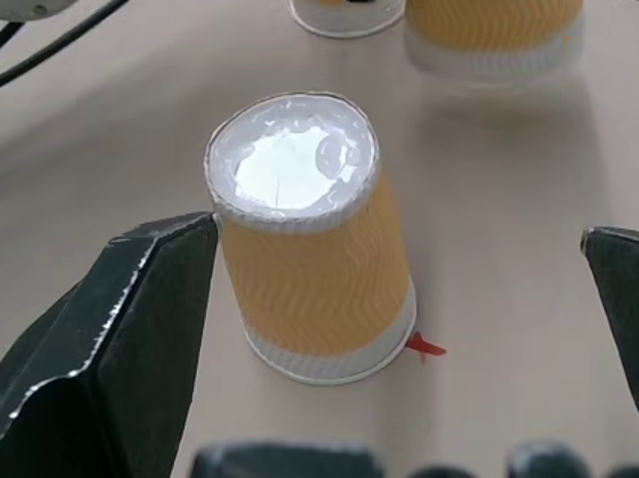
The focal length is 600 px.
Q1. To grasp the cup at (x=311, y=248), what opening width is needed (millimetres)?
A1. 57

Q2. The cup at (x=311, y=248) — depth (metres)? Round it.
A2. 0.18

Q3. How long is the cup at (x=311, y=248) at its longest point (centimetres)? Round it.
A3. 10

